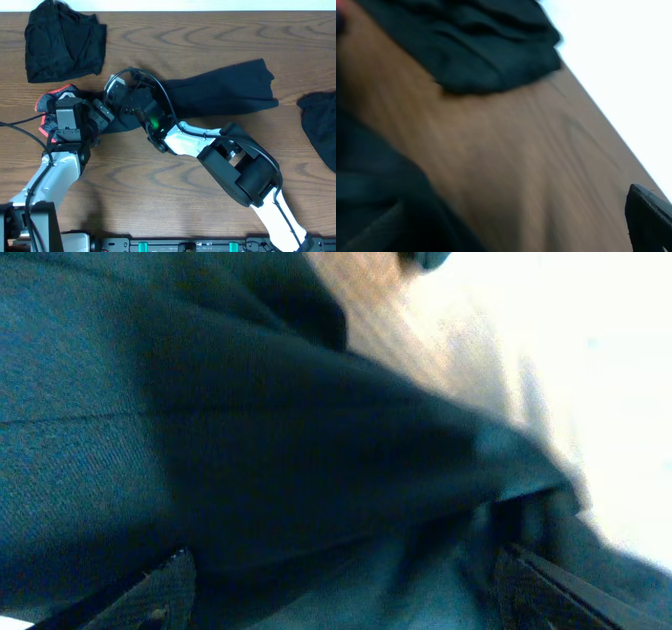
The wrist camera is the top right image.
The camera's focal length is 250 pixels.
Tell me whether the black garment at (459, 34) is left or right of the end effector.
Relative to my fingers, the black garment at (459, 34) is on my left.

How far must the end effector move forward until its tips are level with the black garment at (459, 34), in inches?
The fingertips would come level with the black garment at (459, 34) after a forward move of 6 inches.

